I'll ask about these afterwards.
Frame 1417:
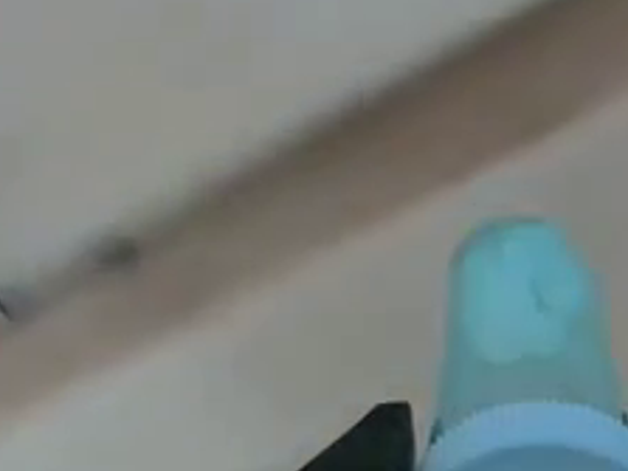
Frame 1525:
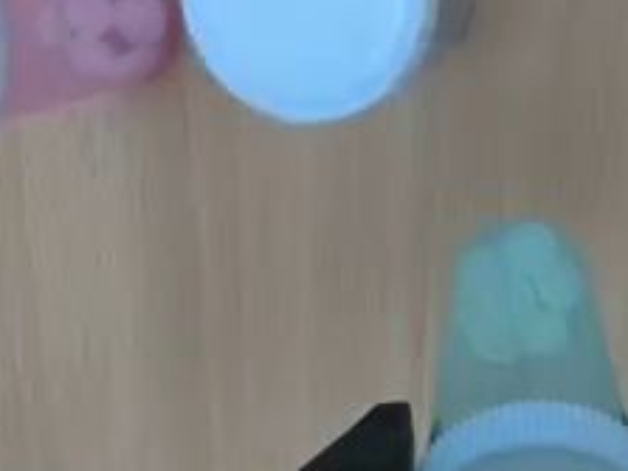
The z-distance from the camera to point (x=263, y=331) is 181 millimetres.
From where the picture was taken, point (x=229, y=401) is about 187 millimetres away.
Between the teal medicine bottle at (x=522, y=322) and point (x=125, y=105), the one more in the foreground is the teal medicine bottle at (x=522, y=322).
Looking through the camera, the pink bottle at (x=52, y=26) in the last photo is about 136 millimetres away.
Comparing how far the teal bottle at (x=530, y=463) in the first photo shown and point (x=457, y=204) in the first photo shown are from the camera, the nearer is the teal bottle at (x=530, y=463) in the first photo shown.
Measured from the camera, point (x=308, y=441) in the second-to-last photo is 233 millimetres away.
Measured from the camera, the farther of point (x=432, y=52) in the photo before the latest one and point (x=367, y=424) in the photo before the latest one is point (x=432, y=52) in the photo before the latest one.
